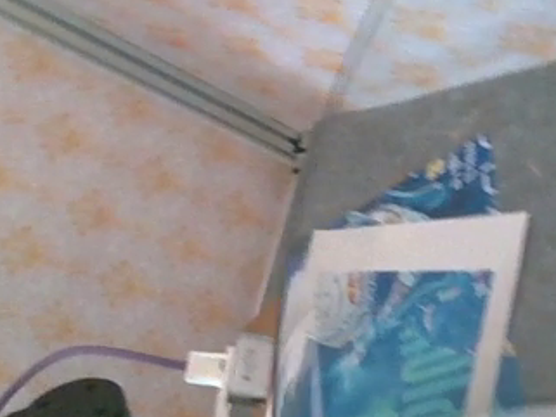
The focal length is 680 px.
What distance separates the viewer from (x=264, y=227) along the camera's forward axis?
0.956 metres

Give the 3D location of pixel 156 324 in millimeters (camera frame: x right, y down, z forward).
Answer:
(-156, 150, 864)

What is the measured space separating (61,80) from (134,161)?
0.412ft

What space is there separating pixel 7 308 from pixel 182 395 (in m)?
0.249

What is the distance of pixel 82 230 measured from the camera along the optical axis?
82.2 centimetres

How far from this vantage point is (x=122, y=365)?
837 millimetres

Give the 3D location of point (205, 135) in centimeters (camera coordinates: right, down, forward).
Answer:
(-9.6, -9.4, 91.3)

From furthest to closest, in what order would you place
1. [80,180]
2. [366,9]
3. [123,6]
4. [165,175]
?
[165,175] → [80,180] → [123,6] → [366,9]

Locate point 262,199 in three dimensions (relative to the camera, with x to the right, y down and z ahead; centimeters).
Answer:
(-2.2, -1.0, 95.6)

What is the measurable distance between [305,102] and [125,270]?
1.003ft

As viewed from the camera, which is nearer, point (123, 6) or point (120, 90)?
point (123, 6)

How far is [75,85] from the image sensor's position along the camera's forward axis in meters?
0.827

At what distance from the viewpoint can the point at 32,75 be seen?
0.802 metres

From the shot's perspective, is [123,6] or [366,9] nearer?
[366,9]

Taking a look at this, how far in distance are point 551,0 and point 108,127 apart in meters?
0.528

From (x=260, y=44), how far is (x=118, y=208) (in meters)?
0.271

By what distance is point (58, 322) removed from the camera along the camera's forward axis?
80.0cm

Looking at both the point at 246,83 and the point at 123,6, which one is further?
the point at 246,83

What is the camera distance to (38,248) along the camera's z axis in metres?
0.795

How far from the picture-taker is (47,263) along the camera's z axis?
79.9cm

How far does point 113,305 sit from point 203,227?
15.8 cm

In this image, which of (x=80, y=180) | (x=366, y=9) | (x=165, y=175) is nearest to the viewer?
(x=366, y=9)

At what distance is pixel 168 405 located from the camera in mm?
866
